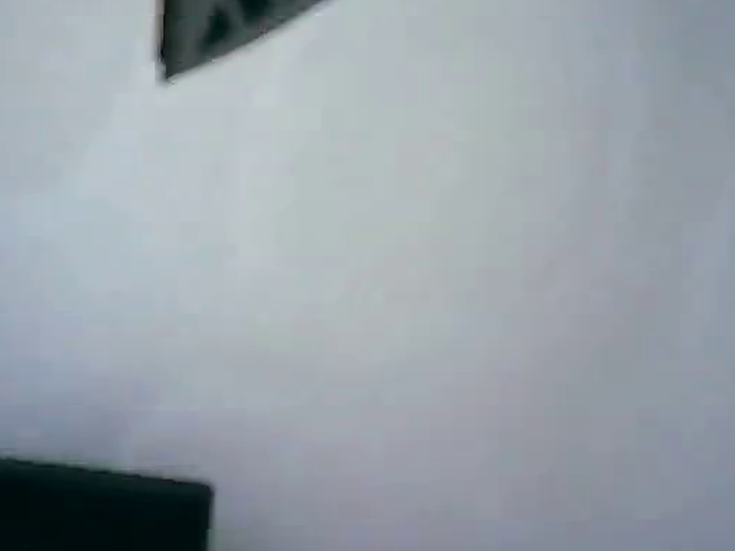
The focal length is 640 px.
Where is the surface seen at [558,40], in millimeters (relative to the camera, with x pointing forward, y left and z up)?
(200, -59, 73)

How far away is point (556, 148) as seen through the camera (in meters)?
0.204

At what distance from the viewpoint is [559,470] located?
0.219 meters

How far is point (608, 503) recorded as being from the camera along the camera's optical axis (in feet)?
0.726

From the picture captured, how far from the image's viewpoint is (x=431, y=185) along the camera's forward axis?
0.205m

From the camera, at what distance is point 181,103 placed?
200 millimetres

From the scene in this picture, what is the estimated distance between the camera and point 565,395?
216mm

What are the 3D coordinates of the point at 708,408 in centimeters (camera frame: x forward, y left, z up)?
(21.8, -11.5, -4.5)

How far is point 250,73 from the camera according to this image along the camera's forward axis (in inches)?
7.84

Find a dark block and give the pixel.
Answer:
[52,533]

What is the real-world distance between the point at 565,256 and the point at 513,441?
0.211 ft

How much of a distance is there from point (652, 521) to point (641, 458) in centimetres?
2.3

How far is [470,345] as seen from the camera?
0.213 metres

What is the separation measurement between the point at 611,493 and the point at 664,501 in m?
0.019

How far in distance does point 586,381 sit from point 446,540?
0.072m
